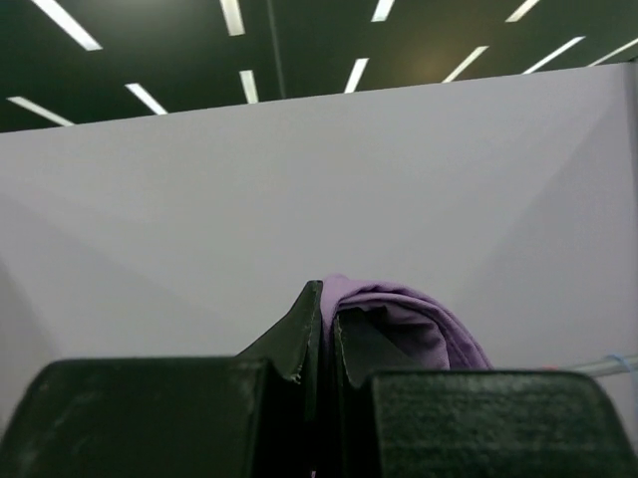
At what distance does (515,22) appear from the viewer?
198.7 centimetres

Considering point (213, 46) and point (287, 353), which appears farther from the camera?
point (213, 46)

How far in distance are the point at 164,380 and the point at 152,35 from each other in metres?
2.103

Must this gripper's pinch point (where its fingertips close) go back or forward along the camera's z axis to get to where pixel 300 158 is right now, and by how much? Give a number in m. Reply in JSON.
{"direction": "forward", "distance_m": 0.493}

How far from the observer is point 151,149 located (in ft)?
2.026

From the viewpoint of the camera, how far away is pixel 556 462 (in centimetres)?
2.9

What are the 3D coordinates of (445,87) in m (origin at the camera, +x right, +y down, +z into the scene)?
(0.205, -0.258, 0.655)

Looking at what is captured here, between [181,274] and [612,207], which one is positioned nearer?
[181,274]

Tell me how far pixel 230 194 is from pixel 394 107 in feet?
1.012

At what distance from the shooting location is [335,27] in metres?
1.863

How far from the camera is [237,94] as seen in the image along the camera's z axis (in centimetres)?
222.2

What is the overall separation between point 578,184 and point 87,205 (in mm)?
841

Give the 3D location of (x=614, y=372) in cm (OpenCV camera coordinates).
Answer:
(37.8, 17.4, 50.1)

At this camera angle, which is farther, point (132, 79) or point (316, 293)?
point (132, 79)

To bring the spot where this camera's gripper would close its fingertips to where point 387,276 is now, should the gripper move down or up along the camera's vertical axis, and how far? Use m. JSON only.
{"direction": "down", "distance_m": 0.044}

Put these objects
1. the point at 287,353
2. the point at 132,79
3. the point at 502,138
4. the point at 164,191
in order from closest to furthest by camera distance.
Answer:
the point at 287,353 → the point at 164,191 → the point at 502,138 → the point at 132,79

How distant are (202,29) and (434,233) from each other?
1.614 meters

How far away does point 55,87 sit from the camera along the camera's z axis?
1973 millimetres

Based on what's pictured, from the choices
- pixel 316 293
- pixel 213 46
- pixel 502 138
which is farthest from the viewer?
pixel 213 46

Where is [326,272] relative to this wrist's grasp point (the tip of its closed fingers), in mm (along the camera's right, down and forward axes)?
(3, 36, 512)

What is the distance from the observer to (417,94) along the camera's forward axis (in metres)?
0.652

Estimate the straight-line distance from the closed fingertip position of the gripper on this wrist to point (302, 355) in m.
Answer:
0.070

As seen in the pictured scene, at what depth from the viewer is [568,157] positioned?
68.8 centimetres

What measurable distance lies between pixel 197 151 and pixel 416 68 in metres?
1.983

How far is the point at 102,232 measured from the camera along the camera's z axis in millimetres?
624

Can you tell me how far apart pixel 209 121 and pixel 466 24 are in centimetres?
184.8

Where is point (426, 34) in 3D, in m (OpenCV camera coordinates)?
(0.525, -1.058, 1.989)
